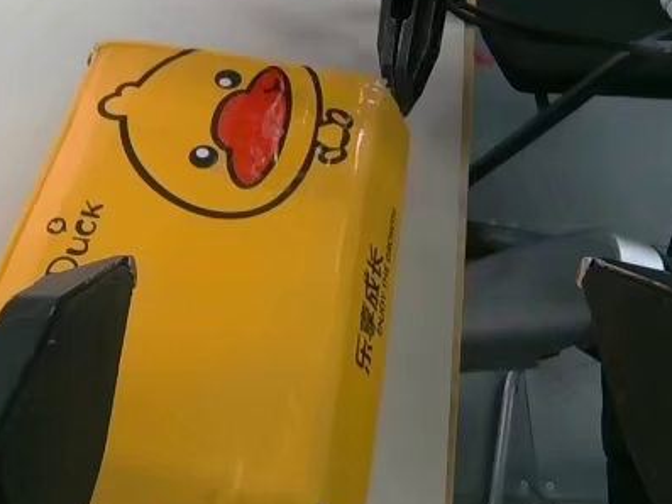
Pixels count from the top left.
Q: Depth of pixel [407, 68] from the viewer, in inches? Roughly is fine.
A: about 13 in
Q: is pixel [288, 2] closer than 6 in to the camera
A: no
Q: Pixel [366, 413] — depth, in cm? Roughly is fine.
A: about 25 cm
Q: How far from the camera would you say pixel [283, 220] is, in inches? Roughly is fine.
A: about 10 in
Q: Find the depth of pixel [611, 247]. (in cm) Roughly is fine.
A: about 49 cm
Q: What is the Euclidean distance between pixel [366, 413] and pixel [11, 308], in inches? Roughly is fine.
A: about 8 in
